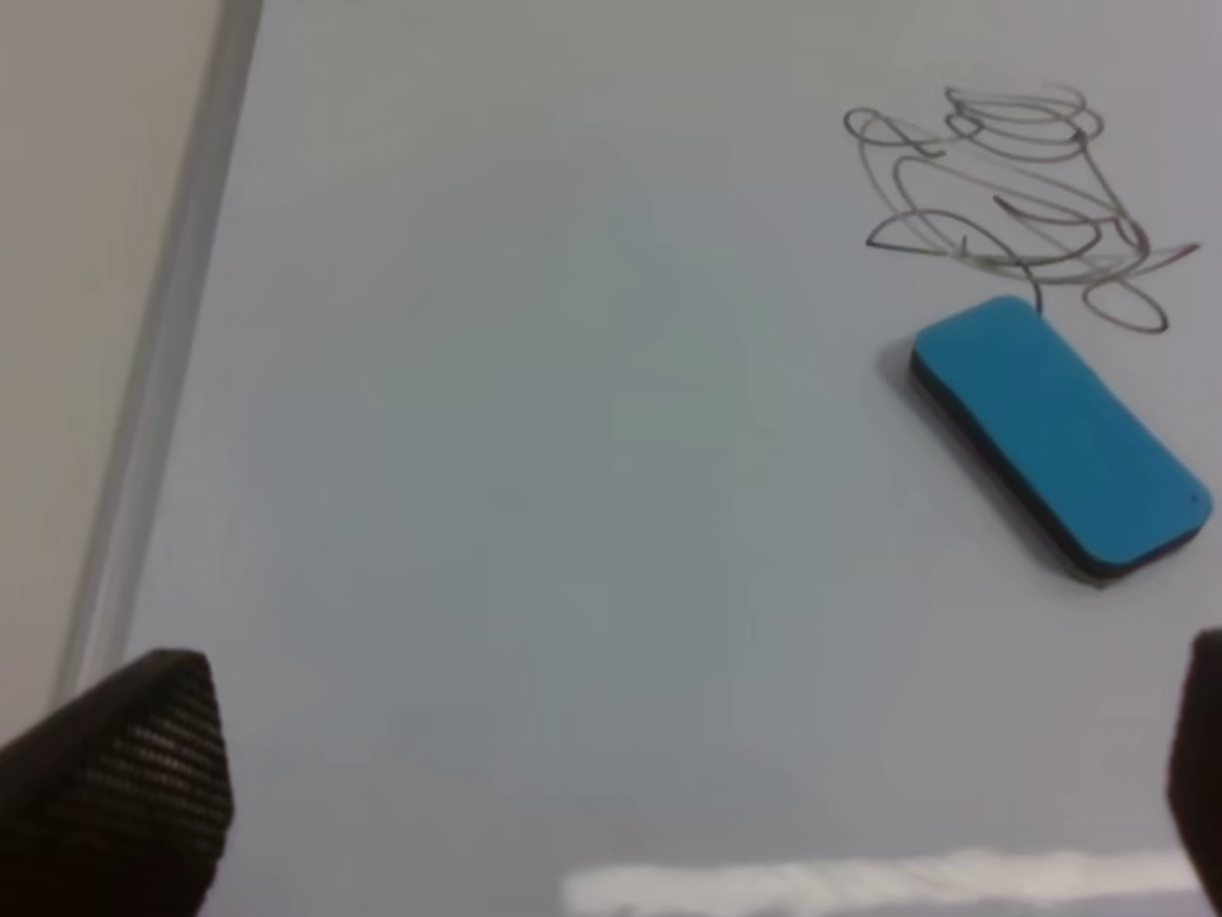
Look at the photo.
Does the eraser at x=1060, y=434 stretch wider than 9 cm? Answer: no
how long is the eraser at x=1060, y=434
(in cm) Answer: I'd put the eraser at x=1060, y=434 at 10.6 cm.
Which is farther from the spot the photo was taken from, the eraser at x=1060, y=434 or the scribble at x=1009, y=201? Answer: That would be the scribble.
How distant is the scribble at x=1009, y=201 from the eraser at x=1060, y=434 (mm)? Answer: Roughly 123 mm in a straight line.
